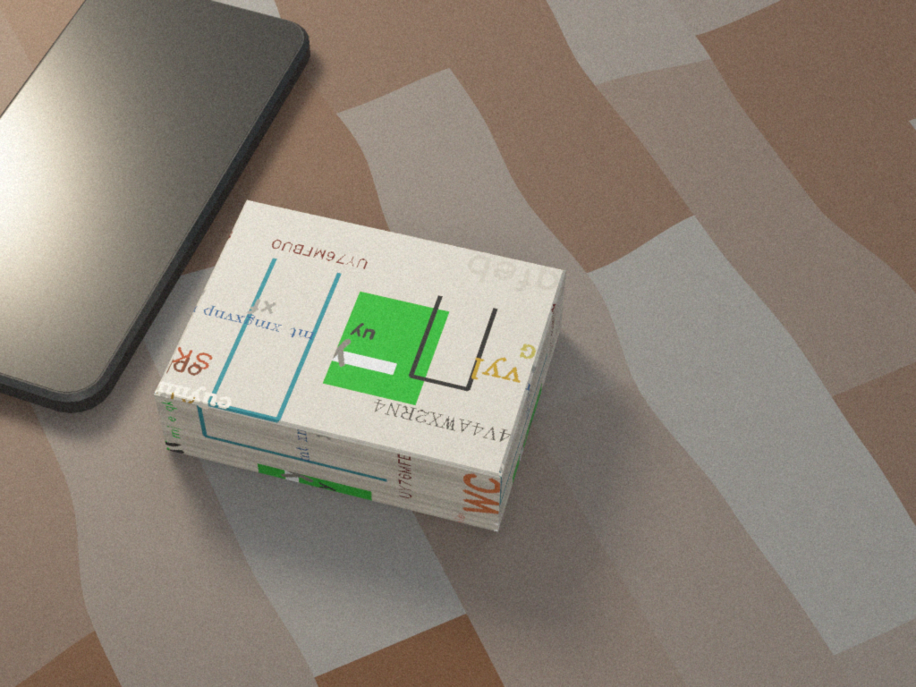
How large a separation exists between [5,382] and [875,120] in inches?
10.35

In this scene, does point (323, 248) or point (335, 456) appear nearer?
point (335, 456)

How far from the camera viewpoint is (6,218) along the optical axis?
0.47m

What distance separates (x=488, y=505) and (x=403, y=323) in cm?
5.2

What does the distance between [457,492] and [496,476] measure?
0.048 ft

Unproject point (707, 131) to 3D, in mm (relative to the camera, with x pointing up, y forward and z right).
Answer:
(63, 506, 74)

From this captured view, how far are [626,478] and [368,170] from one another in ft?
0.41

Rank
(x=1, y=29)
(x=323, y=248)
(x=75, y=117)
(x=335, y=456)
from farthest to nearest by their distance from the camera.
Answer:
(x=1, y=29)
(x=75, y=117)
(x=323, y=248)
(x=335, y=456)

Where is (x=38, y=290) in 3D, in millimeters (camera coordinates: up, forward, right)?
(14, 458, -113)

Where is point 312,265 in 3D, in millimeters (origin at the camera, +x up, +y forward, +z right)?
(20, 441, -38)

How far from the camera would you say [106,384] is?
44.2 centimetres

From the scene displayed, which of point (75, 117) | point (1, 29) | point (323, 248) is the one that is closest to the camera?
point (323, 248)

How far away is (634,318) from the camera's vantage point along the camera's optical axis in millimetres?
464

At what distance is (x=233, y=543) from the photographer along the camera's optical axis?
42.1 cm

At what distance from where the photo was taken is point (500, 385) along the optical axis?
0.42 metres

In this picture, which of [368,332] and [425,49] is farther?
[425,49]

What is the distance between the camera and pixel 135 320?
17.81 inches

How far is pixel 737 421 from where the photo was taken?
1.456 ft

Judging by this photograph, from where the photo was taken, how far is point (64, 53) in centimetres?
51.3

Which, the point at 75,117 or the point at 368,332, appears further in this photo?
the point at 75,117

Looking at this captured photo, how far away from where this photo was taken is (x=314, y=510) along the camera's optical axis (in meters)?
0.43
